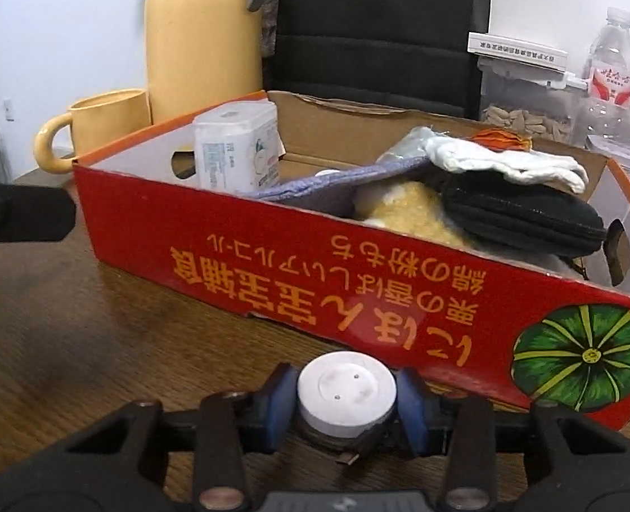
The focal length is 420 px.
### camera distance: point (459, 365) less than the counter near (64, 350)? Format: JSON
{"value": true}

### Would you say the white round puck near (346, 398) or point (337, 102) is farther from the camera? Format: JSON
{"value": "point (337, 102)"}

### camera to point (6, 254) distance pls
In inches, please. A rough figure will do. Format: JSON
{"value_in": 11}

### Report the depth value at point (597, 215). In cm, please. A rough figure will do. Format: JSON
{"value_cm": 14}

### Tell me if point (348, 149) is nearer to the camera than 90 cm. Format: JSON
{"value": true}

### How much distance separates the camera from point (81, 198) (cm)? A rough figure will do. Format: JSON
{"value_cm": 23}

